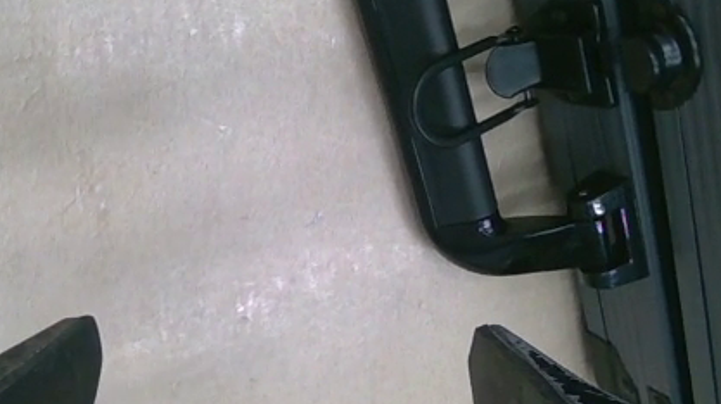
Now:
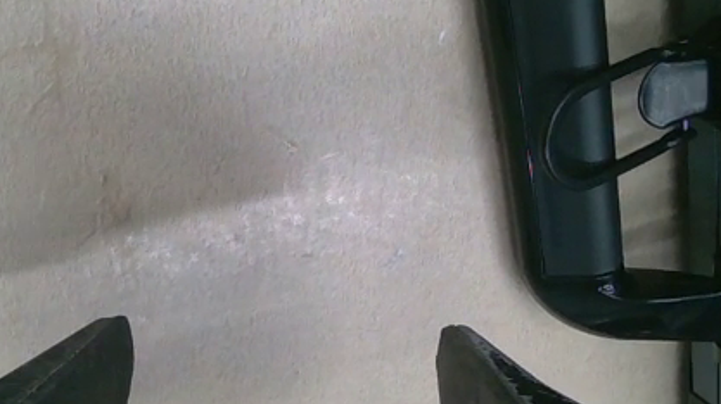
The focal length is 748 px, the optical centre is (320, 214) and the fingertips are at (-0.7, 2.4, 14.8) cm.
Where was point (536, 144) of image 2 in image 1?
[409, 115]
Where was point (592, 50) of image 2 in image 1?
[443, 40]
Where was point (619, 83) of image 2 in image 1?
[469, 64]
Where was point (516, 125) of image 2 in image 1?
[398, 106]
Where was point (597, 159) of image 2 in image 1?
[461, 124]
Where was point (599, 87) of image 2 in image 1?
[451, 66]
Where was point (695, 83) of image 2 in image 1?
[528, 60]
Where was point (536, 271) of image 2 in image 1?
[430, 224]
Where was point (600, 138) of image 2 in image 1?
[462, 108]
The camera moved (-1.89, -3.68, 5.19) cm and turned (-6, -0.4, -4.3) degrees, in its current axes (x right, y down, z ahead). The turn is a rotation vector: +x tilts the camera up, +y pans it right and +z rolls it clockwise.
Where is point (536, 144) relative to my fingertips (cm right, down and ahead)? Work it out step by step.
Match in image 1: (409, 115)
Lens distortion: small
Without the rotation = (409, 115) rotated by (6, 0.4, 4.3) degrees = (426, 41)
Disparity in x = 426 − 536 = -110 px
Pixels from centre = 426 − 320 = 106 px
Depth = (focal length × move right − pixels from centre × move ahead) ÷ disparity = (748 × (-1.89) − 106 × 5.19) ÷ (-110) = (-1413.72 − 550.14) ÷ (-110) = -1963.86 ÷ (-110) = 17.9 cm
Right of the camera = (x − centre x) × depth ÷ focal length = (536 − 320) × 17.9 ÷ 748 = 5.2 cm
Down from the camera = (y − centre y) × depth ÷ focal length = (144 − 214) × 17.9 ÷ 748 = -1.7 cm
Offset = (right, down, depth) − fingertips = (5.2, -1.7, 17.9) − (-0.7, 2.4, 14.8) = (5.9, -4.1, 3.1) cm
Between the fingers? no
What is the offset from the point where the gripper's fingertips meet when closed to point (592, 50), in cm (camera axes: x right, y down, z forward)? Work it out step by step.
Match in image 1: (443, 40)
Lens distortion: small
Without the rotation = (443, 40) rotated by (6, 0.4, 4.3) degrees = (468, -35)
Disparity in x = 468 − 592 = -124 px
Pixels from centre = 468 − 320 = 148 px
Depth = (focal length × move right − pixels from centre × move ahead) ÷ disparity = (748 × (-1.89) − 148 × 5.19) ÷ (-124) = (-1413.72 − 768.12) ÷ (-124) = -2181.84 ÷ (-124) = 17.6 cm
Right of the camera = (x − centre x) × depth ÷ focal length = (592 − 320) × 17.6 ÷ 748 = 6.4 cm
Down from the camera = (y − centre y) × depth ÷ focal length = (50 − 214) × 17.6 ÷ 748 = -3.9 cm
Offset = (right, down, depth) − fingertips = (6.4, -3.9, 17.6) − (-0.7, 2.4, 14.8) = (7.1, -6.3, 2.8) cm
Between the fingers? no
